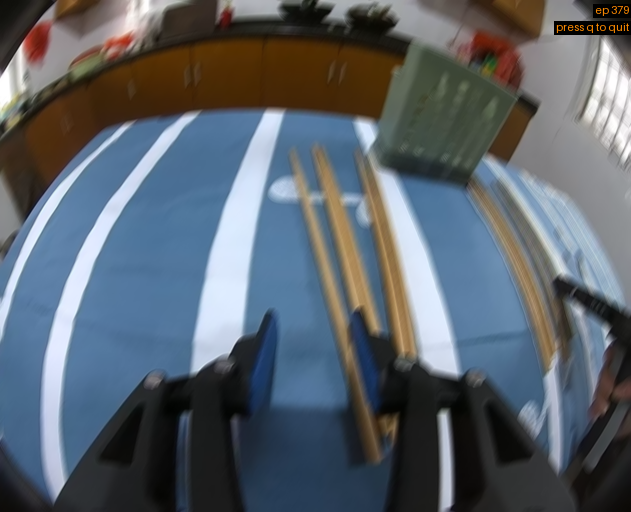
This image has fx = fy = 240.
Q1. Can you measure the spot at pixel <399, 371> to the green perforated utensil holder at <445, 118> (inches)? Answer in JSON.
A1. {"result_in": 9.2}

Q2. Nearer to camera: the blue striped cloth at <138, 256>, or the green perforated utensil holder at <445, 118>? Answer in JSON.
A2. {"result": "blue striped cloth"}

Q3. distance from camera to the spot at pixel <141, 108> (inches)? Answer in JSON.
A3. {"result_in": 37.4}

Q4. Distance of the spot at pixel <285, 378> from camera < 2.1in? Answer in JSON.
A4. {"result": false}

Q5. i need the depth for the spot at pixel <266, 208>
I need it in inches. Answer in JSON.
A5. {"result_in": 7.3}

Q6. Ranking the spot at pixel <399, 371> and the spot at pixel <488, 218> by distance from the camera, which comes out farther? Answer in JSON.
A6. {"result": "spot at pixel <488, 218>"}

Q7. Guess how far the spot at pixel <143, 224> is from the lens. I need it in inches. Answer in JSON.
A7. {"result_in": 6.3}

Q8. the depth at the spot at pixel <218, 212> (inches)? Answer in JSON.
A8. {"result_in": 6.9}

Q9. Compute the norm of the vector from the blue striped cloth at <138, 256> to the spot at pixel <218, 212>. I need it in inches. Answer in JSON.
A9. {"result_in": 2.8}

